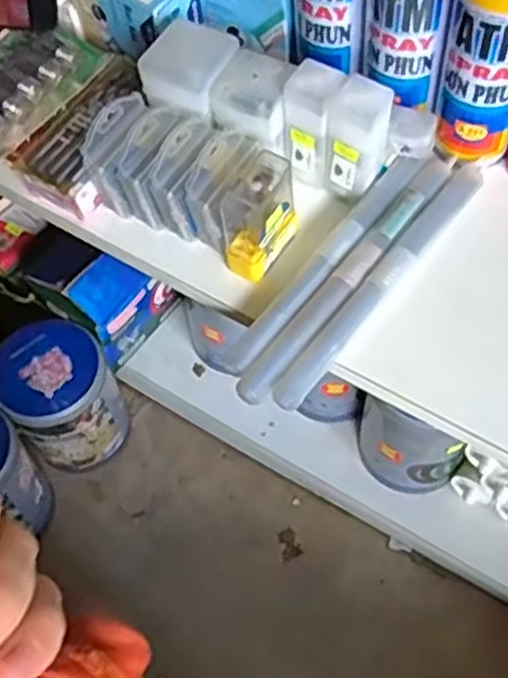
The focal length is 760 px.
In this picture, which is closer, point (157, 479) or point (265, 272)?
point (265, 272)

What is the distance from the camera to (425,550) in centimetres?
81.8

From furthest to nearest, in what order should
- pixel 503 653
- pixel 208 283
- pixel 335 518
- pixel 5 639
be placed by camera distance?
pixel 335 518 > pixel 503 653 > pixel 208 283 > pixel 5 639

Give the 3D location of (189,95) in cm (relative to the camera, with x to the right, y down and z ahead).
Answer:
(-4.9, -18.5, 58.0)

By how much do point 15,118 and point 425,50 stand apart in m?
0.33

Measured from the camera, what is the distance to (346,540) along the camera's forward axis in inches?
32.87

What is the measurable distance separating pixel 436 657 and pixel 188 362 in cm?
41.7

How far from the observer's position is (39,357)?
0.79 m

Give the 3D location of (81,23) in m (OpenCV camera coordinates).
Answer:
(-0.155, -0.284, 0.690)

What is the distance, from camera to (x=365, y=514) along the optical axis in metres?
0.84

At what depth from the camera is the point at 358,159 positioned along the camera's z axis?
56.9 cm

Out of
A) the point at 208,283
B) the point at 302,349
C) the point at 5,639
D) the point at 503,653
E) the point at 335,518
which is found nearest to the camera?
the point at 5,639

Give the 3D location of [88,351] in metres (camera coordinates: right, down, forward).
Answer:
(-0.170, 0.013, 0.788)

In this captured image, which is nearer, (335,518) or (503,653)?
(503,653)

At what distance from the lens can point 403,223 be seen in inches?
22.91

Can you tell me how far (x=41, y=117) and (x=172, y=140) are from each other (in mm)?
127

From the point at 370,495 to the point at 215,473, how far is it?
18.4cm

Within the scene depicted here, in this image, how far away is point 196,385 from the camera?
2.930ft

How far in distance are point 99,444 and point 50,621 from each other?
0.64 metres

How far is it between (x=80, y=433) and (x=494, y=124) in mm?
510

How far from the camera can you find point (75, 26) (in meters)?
0.69

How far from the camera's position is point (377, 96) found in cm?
54.1

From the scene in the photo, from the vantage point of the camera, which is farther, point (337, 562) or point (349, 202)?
point (337, 562)
